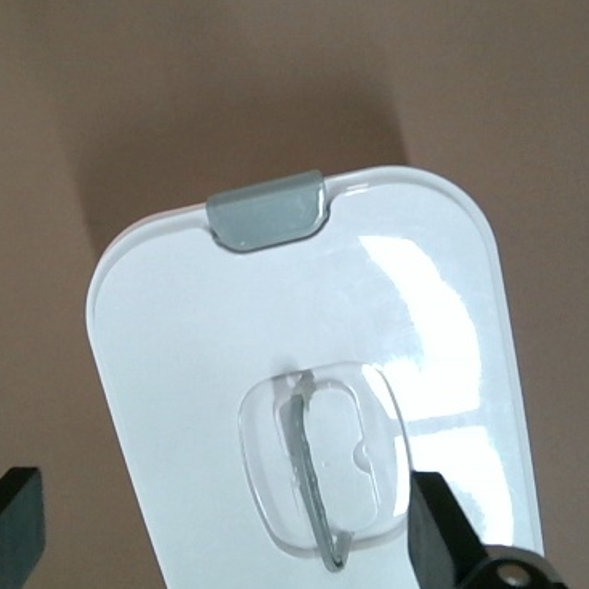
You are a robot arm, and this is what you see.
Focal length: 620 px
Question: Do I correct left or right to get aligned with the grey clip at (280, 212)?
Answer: For the grey clip at (280, 212), it's right.

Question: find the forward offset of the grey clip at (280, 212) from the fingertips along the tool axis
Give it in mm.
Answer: It's 177 mm.

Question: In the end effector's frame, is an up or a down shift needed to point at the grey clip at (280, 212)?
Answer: It's up.

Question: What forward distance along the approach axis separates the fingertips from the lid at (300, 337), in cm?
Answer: About 19.1 cm along the axis.

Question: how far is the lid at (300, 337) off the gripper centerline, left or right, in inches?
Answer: That's 1.2 in right.

